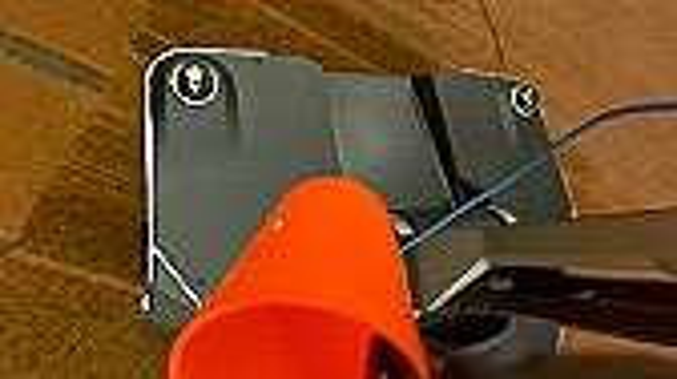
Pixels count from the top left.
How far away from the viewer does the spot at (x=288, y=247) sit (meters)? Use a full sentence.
The camera is separated from the spot at (x=288, y=247) by 0.118m.
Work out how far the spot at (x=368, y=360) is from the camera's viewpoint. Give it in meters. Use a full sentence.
The camera is separated from the spot at (x=368, y=360) by 0.099m.
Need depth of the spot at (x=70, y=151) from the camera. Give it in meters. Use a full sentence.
The z-distance from the camera to the spot at (x=70, y=151) is 0.624m.
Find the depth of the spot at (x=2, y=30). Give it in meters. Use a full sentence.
In this image, the depth of the spot at (x=2, y=30) is roughly 0.621m.
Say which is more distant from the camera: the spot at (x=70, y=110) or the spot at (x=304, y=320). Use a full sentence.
Between the spot at (x=70, y=110) and the spot at (x=304, y=320), the one lying at greater depth is the spot at (x=70, y=110).
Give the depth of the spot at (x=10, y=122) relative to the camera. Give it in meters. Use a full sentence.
The spot at (x=10, y=122) lies at roughly 0.601m from the camera.
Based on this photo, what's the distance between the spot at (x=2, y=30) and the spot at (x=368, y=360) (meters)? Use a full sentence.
The vector from the spot at (x=2, y=30) to the spot at (x=368, y=360) has a length of 0.843m.
